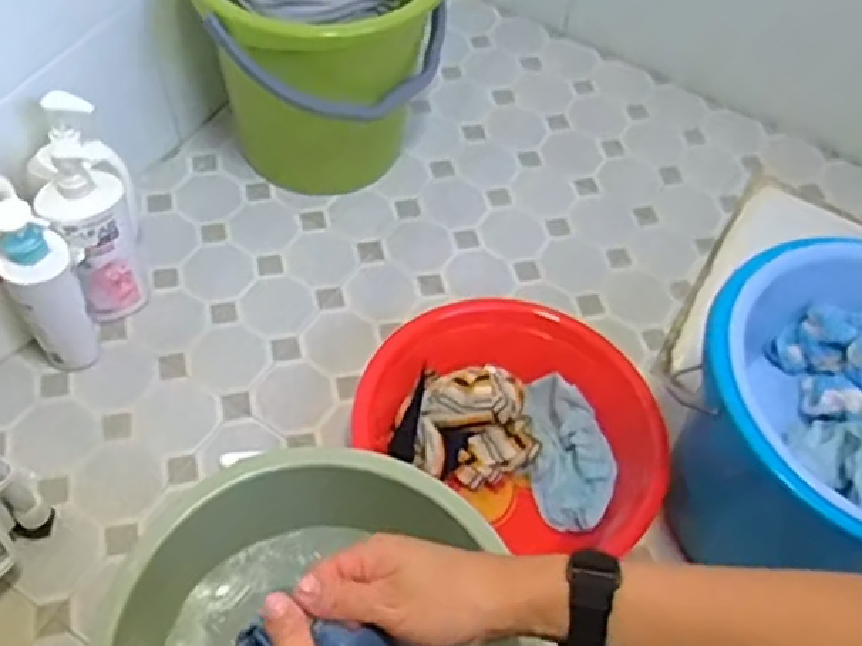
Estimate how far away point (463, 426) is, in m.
0.95
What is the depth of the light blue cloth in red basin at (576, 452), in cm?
98.5
